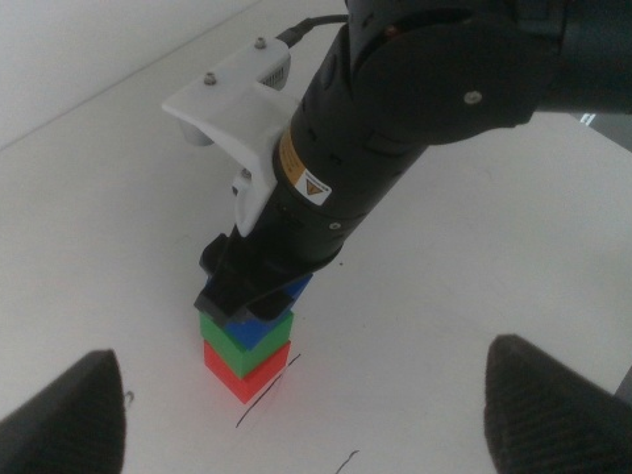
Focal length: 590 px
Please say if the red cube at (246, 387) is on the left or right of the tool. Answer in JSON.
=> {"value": "left"}
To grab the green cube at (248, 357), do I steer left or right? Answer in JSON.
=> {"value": "left"}
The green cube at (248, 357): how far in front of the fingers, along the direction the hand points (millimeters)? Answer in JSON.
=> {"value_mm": 265}
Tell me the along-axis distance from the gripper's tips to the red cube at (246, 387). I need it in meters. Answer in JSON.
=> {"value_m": 0.296}
